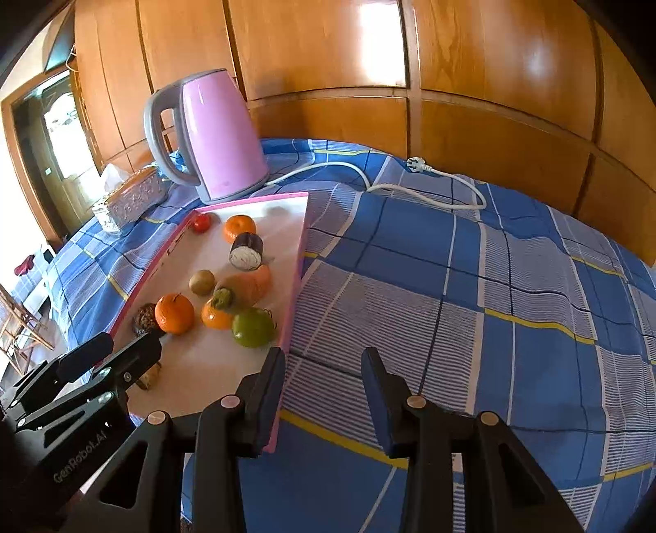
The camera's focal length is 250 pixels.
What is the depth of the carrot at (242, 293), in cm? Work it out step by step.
True span ≈ 2.4 cm
Edge pixels: (236, 274), (247, 307)
Span in pixels = √((247 − 236)² + (307 − 274)²) = 35 px
Depth = focal length × true span / span in pixels = 250 × 2.4 / 35 = 17.1 cm
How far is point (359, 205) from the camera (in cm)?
32.3
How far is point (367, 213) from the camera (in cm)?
31.7
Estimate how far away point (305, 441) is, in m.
0.14
